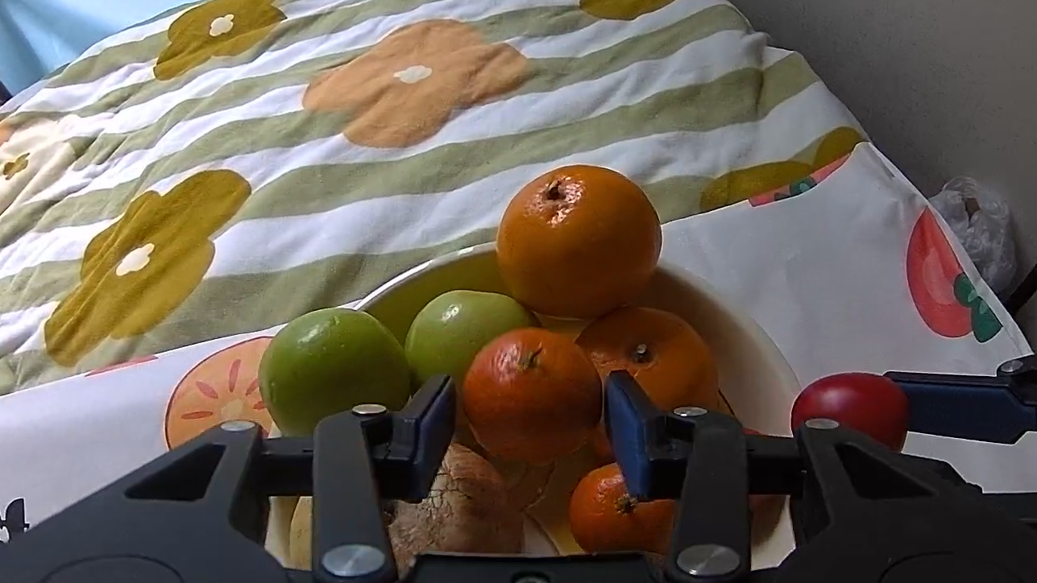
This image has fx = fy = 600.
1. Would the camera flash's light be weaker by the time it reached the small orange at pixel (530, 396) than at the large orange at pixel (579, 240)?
No.
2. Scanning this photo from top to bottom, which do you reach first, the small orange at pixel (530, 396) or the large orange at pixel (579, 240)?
The large orange.
